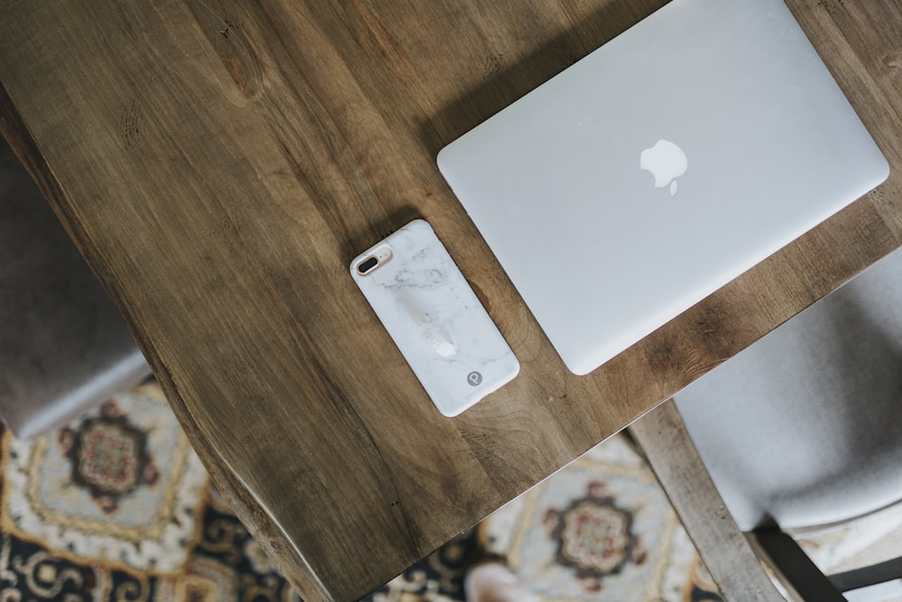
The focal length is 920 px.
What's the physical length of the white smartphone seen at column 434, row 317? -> Around 163 mm
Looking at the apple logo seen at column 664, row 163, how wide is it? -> Around 45 mm
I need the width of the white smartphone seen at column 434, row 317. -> Around 82 mm
